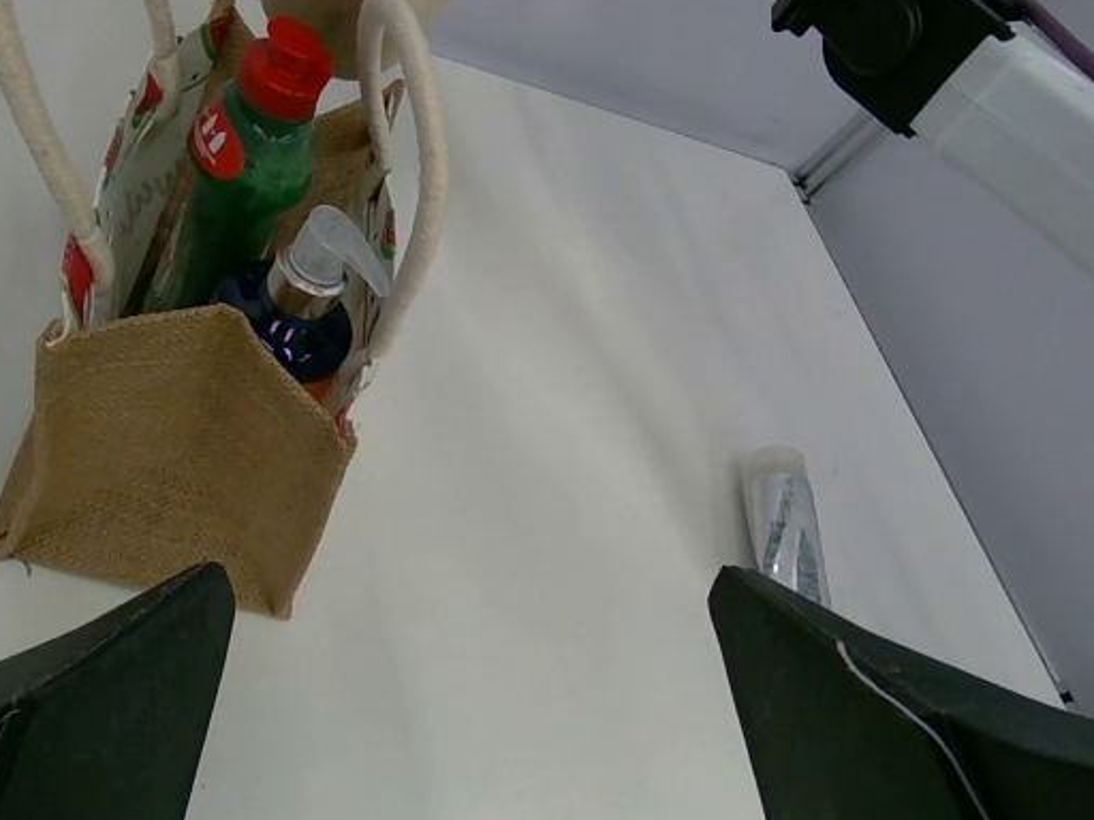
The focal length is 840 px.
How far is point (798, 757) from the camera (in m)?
0.111
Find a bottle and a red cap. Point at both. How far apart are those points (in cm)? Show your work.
Bottle: pixel (253, 137), depth ≈ 31.1 cm
Red cap: pixel (285, 67), depth ≈ 29.6 cm
Gap in the image plane ≈ 2.5 cm
Depth gap = 31.1 − 29.6 = 1.5 cm
Distance = √(gap in the image plane² + depth gap²) = √(2.5² + 1.5²) = 2.9 cm
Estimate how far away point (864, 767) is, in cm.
9.2
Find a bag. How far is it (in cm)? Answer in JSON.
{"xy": [176, 451], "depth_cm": 33.9}
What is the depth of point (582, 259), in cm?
68.2
